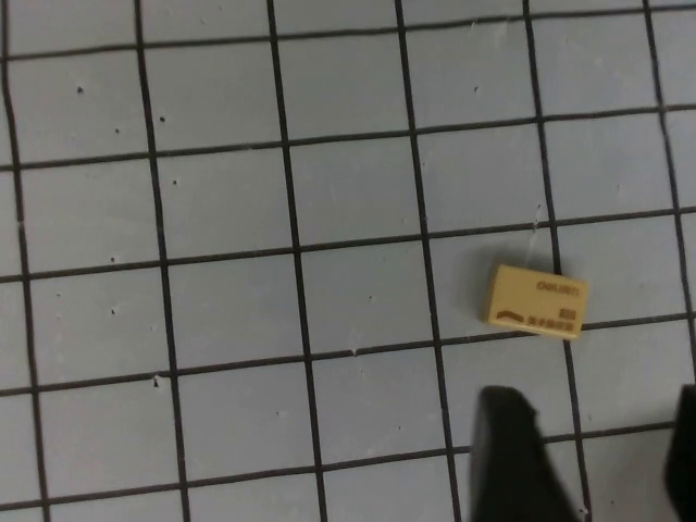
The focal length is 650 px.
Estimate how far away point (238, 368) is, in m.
0.235
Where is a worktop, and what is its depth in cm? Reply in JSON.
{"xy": [219, 218], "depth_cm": 23.8}
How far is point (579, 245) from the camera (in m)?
0.245
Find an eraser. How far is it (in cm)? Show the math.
Location: (536, 301)
Endpoints: (487, 292), (584, 311)
Span in the image = sqrt((584 - 487)**2 + (311 - 292)**2) = 99 px
Actual span ~ 3.4 cm
Distance = focal length * actual span / span in the image = 650 * 3.4 / 99 = 22.3 cm
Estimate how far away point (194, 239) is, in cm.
23.7
